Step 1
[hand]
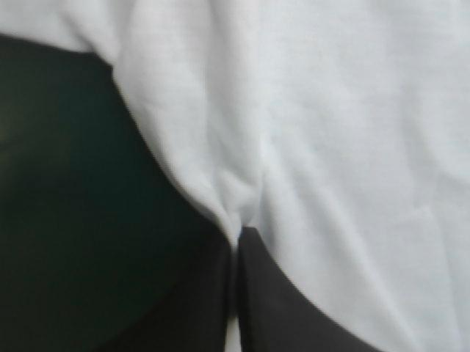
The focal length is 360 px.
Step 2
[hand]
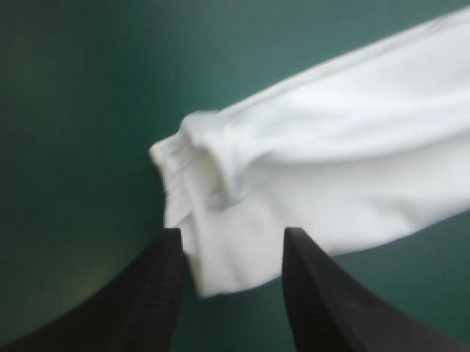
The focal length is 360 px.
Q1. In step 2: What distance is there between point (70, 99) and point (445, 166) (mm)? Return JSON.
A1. {"result_mm": 263}

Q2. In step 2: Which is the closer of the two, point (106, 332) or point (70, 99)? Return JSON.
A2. {"result": "point (106, 332)"}

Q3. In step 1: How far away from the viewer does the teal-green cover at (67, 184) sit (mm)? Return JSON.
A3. {"result_mm": 112}

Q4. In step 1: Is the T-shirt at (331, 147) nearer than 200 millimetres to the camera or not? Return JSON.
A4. {"result": true}

